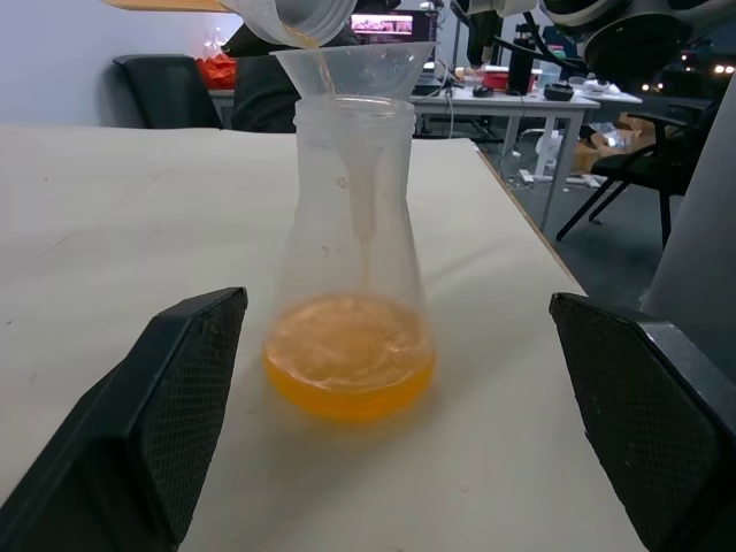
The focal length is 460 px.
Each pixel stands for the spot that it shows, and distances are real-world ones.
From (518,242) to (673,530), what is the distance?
1.106ft

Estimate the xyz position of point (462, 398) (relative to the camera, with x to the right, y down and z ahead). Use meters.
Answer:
(0.047, 0.057, 0.218)

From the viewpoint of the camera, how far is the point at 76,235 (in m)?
0.36

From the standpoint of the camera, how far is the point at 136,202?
0.43 meters

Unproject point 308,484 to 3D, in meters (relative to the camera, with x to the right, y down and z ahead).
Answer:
(-0.022, 0.080, 0.176)

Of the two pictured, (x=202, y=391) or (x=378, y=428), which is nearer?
(x=202, y=391)

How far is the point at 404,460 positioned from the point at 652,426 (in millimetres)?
134

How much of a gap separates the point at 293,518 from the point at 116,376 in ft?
0.40

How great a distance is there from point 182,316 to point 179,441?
0.02 meters

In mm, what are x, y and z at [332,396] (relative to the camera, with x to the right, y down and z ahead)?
(-14, 51, 200)

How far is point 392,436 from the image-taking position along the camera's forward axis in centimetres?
20.0

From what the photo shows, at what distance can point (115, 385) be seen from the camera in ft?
0.21

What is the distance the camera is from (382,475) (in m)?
0.18

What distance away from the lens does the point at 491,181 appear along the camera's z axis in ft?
1.72

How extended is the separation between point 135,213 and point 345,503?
34.7cm

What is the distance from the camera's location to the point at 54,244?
1.145 ft

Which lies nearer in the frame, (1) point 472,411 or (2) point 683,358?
(2) point 683,358

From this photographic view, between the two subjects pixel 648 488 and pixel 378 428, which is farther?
pixel 378 428

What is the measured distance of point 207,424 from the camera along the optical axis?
7.6 centimetres

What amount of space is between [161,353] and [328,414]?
14.7 cm

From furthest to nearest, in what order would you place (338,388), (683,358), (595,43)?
(595,43) → (338,388) → (683,358)

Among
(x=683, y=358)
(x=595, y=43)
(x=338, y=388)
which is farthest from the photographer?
(x=595, y=43)

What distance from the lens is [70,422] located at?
0.06 m
